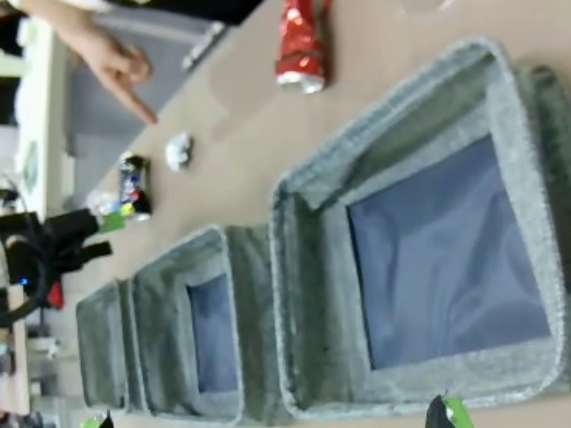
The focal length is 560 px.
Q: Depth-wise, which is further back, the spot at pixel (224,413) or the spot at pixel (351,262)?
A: That would be the spot at pixel (224,413).
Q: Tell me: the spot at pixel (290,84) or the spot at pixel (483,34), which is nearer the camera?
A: The spot at pixel (483,34) is nearer the lens.
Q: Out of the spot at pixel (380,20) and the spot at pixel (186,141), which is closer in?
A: The spot at pixel (380,20), it seems.
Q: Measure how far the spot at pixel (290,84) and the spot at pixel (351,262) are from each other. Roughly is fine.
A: I'd say 20 cm.
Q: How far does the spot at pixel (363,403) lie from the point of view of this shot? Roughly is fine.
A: About 44 cm.
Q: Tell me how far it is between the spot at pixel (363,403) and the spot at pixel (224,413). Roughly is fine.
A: About 33 cm, straight-line.
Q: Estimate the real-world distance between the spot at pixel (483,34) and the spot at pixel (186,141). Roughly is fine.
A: 53 cm or so.
